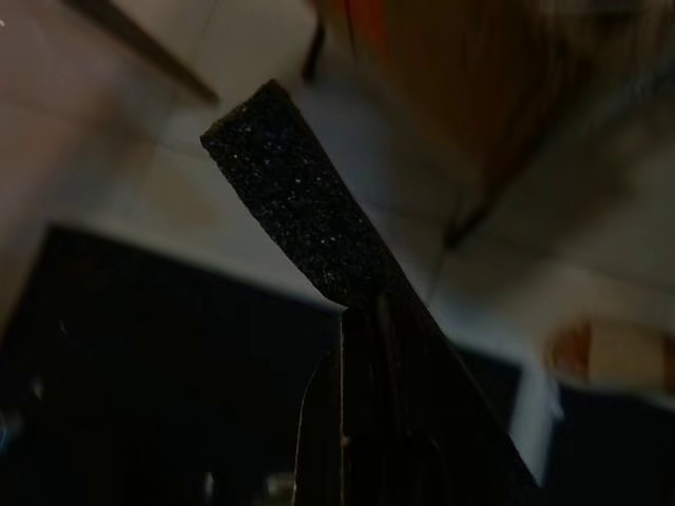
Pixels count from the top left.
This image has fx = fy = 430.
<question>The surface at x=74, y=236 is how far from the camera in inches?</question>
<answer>34.1</answer>
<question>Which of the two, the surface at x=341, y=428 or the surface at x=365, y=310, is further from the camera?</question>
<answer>surface at x=365, y=310</answer>
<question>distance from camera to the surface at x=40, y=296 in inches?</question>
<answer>33.4</answer>
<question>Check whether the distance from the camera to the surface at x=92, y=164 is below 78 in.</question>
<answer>Yep</answer>
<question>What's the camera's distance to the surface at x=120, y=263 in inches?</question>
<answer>33.4</answer>
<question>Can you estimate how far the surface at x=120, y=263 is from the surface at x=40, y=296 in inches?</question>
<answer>6.9</answer>
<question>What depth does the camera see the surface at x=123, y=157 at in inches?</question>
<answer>35.5</answer>
